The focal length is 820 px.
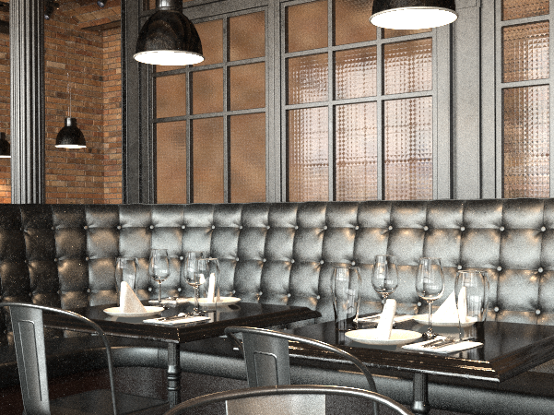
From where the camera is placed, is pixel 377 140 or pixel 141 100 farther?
pixel 141 100

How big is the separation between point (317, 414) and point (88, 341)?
2.91m

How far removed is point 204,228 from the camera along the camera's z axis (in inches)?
177

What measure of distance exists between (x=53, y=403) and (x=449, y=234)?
1.83 meters

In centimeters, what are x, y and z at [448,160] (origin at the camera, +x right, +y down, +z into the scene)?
(87, -24, 413)

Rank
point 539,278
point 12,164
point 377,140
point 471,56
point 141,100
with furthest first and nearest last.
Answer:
point 141,100 → point 12,164 → point 377,140 → point 471,56 → point 539,278

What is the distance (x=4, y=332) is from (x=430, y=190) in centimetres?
228

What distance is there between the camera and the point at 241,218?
439 centimetres

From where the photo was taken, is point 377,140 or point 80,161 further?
point 80,161

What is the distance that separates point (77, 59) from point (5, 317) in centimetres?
672

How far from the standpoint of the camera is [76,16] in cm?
1010

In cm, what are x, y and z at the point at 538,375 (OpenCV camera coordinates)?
(102, 66, 318)

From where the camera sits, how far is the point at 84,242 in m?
4.47

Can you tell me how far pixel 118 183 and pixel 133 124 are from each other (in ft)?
16.5

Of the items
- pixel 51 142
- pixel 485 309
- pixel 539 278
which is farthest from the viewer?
pixel 51 142

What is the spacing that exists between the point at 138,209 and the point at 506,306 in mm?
2119

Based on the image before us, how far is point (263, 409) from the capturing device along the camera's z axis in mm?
1353

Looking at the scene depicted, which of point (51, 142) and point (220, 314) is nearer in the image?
point (220, 314)

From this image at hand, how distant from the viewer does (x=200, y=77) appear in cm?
518

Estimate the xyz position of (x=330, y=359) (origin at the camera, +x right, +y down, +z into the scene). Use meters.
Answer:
(0.15, 0.44, 2.36)

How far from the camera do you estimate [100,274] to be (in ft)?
14.6

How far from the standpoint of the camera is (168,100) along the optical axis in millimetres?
5347

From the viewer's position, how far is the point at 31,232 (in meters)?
4.31
